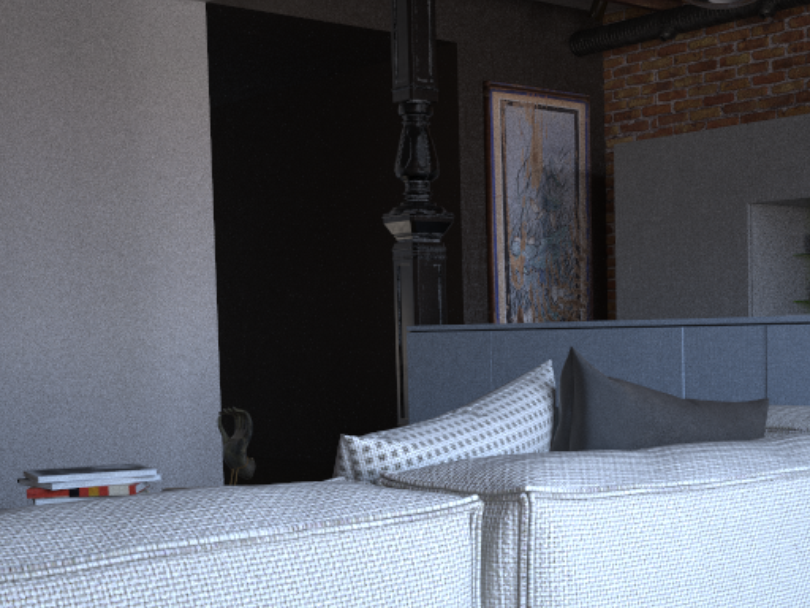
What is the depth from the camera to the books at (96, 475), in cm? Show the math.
Opposite edges: (17, 481), (157, 471)
Actual size across the line of sight ≈ 33.0 cm
Size in pixels = √((157 − 17)² + (481 − 471)²) = 140 px
Focal length ≈ 1400 px
Distance = focal length × actual size ÷ size in pixels = 1400 × 33.0 ÷ 140 = 330.0 cm
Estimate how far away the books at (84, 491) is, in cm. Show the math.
Opposite edges: (25, 493), (157, 486)
Actual size across the line of sight ≈ 31.2 cm
Size in pixels = √((157 − 25)² + (493 − 486)²) = 132 px
Distance = focal length × actual size ÷ size in pixels = 1400 × 31.2 ÷ 132 = 330.9 cm
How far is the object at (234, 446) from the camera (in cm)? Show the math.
Opposite edges: (233, 407), (241, 483)
Actual size across the line of sight ≈ 19.8 cm
Size in pixels = √((241 − 233)² + (483 − 407)²) = 76 px
Distance = focal length × actual size ÷ size in pixels = 1400 × 19.8 ÷ 76 = 364.7 cm
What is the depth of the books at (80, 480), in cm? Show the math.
Opposite edges: (17, 481), (159, 475)
Actual size across the line of sight ≈ 33.6 cm
Size in pixels = √((159 − 17)² + (481 − 475)²) = 142 px
Distance = focal length × actual size ÷ size in pixels = 1400 × 33.6 ÷ 142 = 331.3 cm
